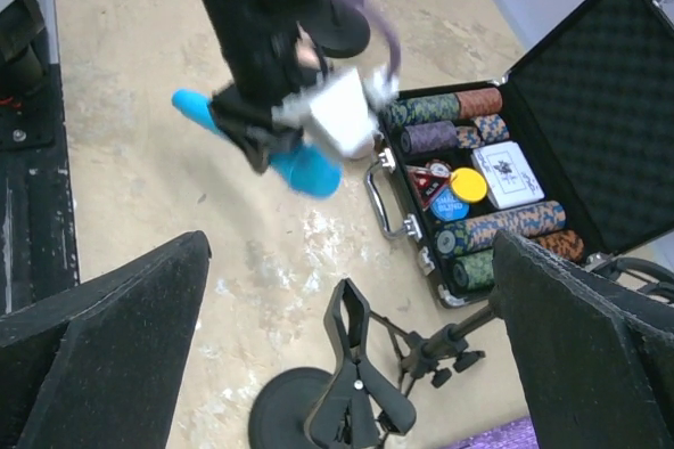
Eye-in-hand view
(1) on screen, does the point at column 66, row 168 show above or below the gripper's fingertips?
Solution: above
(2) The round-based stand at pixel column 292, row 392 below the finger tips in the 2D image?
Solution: yes
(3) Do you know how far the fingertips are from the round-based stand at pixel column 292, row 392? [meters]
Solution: 0.395 m
